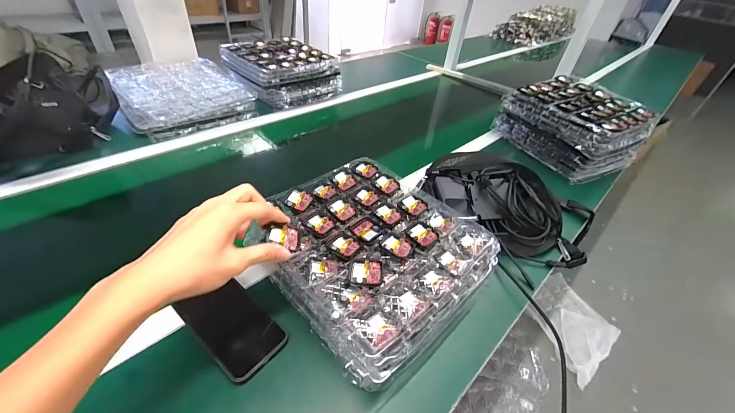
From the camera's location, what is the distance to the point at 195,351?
0.374 metres

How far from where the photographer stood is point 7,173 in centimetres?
61.5

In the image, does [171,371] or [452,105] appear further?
[452,105]

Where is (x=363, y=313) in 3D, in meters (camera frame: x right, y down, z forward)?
(-0.004, 0.124, 0.358)

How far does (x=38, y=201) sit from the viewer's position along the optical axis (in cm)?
66.6

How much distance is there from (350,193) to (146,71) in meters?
0.765

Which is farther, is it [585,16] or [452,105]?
[452,105]

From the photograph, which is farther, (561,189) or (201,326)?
(561,189)

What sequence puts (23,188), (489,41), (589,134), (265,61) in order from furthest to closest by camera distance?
(489,41)
(265,61)
(589,134)
(23,188)

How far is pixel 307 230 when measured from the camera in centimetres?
44.3

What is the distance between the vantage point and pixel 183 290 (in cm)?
26.5

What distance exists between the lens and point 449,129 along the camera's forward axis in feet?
5.019

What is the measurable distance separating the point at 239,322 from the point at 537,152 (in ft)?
2.637

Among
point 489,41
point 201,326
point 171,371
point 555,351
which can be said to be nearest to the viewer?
point 171,371

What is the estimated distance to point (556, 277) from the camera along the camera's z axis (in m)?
1.441

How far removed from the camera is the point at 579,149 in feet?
2.370

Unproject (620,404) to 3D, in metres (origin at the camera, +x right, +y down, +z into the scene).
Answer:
(0.818, 0.643, 1.002)

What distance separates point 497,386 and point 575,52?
3.769 ft

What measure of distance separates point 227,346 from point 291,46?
3.120 ft

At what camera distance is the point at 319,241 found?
16.97 inches

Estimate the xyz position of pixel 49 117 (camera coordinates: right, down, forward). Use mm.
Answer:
(-651, -182, 633)

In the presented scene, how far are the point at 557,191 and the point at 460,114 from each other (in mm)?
797

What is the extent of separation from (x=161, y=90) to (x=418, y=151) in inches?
47.41
